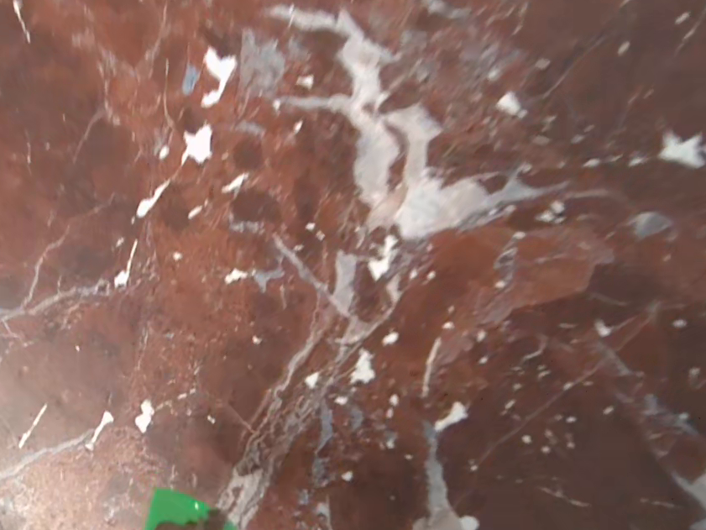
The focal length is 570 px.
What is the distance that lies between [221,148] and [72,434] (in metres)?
0.096

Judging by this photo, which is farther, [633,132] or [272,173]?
[633,132]

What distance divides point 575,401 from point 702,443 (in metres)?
0.035

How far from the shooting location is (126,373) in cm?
16.3

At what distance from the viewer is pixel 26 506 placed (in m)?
0.151

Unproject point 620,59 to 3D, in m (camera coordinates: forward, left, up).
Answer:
(0.207, -0.075, 0.057)

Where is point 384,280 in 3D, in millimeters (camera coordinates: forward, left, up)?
(183, -7, -5)

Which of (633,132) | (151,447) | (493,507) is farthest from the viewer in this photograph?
(633,132)

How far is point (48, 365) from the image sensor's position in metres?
0.158

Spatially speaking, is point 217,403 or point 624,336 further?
point 624,336

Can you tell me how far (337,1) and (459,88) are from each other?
4.6 centimetres

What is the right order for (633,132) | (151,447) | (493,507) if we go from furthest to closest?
(633,132)
(493,507)
(151,447)

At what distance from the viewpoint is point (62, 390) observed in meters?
0.158

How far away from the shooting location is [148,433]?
162 millimetres

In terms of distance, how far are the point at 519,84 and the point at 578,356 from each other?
0.257 feet

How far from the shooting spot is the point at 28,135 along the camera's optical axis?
165 millimetres

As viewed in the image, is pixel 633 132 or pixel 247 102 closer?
pixel 247 102

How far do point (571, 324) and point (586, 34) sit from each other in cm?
8.3

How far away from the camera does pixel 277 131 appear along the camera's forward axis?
18.2 cm

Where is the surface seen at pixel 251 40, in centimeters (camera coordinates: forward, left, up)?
(18.4, 3.4, 6.7)

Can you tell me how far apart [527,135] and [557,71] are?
21 mm

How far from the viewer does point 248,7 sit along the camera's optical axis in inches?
7.28

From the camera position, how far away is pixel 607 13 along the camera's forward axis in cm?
20.8
